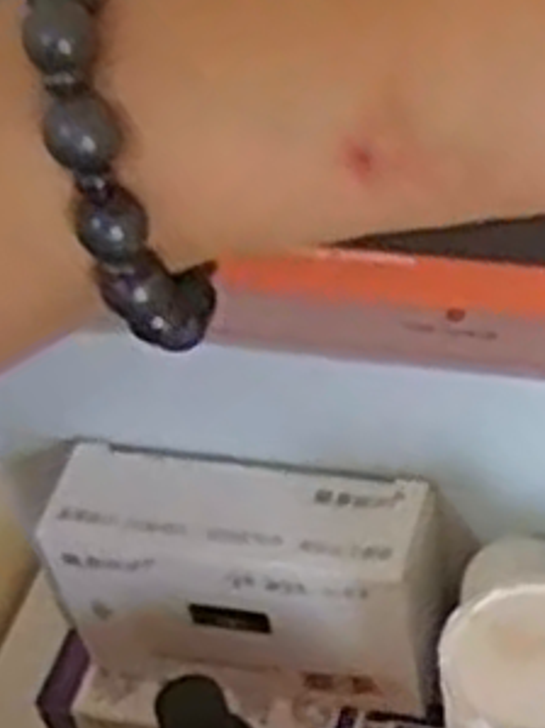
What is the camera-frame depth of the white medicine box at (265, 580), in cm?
47.3
